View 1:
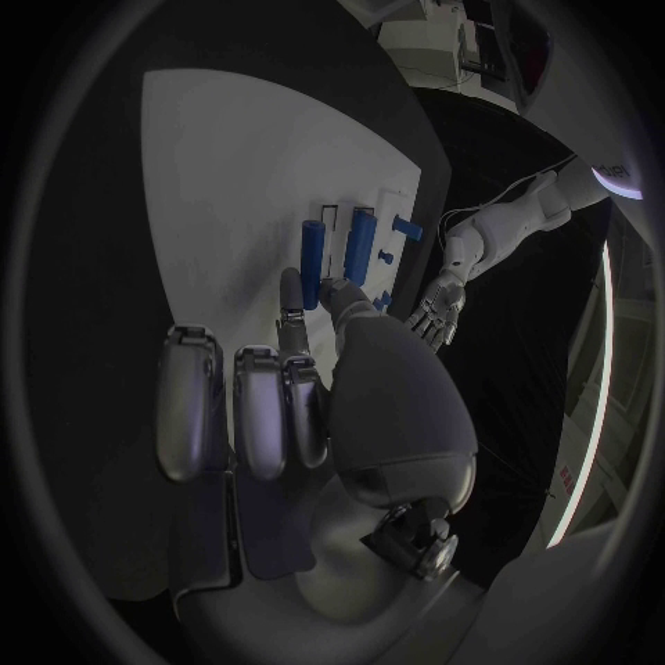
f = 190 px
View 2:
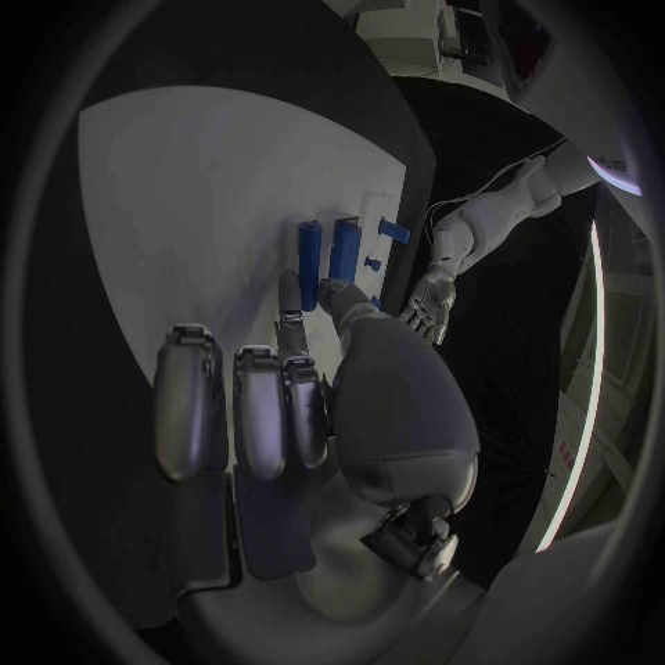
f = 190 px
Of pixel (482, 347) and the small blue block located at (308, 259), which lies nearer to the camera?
The small blue block located at (308, 259)
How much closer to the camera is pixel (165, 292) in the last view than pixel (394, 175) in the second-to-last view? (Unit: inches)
5.5 inches
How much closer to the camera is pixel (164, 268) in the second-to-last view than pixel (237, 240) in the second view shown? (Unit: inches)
1.0 inches
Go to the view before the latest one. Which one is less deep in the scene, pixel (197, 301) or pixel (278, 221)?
Pixel (197, 301)
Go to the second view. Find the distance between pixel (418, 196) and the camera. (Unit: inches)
Approx. 16.4 inches
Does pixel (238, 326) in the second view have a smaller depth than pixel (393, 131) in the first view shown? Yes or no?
Yes
